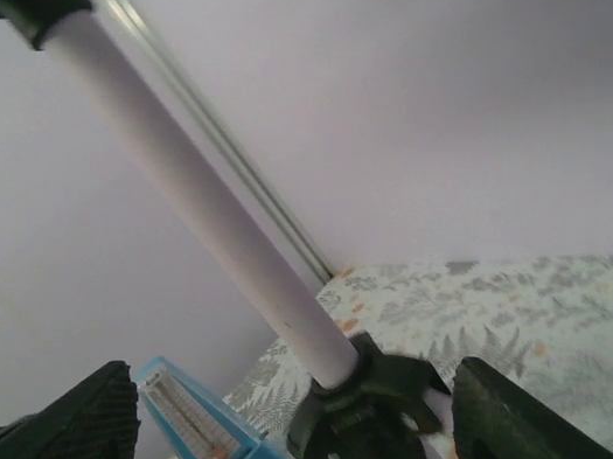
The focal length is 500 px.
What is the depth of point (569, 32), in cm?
41.7
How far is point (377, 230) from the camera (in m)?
0.809
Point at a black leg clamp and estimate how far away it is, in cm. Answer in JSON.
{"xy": [360, 424], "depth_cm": 17.4}
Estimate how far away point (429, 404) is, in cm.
17.1
